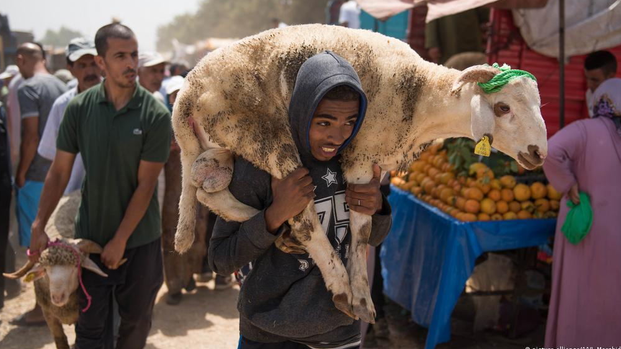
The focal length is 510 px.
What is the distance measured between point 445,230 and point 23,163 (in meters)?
4.54

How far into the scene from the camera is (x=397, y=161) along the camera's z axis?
238 cm

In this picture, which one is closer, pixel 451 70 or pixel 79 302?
pixel 451 70

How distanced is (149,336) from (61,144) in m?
2.52

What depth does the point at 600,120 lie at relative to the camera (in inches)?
152

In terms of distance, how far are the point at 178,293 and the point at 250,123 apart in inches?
173

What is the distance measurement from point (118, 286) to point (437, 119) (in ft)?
8.58

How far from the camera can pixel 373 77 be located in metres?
2.19

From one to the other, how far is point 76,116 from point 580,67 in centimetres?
520

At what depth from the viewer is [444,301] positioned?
424 cm

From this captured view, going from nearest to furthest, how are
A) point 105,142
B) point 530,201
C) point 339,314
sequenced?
1. point 339,314
2. point 105,142
3. point 530,201

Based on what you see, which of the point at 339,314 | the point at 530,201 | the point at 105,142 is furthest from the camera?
the point at 530,201

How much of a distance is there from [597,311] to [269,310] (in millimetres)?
2876

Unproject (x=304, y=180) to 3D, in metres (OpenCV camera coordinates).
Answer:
(-0.02, 0.02, 2.01)

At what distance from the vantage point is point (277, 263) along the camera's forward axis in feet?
7.11

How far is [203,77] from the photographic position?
7.28 feet

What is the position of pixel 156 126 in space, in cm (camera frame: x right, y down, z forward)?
(-105, -33, 349)

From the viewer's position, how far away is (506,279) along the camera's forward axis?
5.01 metres

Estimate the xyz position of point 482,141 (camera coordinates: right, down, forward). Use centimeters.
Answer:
(74, -14, 222)

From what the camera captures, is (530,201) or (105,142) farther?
(530,201)

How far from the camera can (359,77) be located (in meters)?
2.17

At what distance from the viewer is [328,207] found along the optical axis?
2.17 meters

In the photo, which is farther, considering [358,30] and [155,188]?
[155,188]
